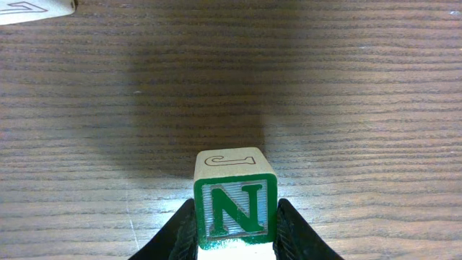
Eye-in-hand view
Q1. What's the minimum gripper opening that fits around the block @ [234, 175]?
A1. 2.8 centimetres

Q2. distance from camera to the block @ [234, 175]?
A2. 8.0 centimetres

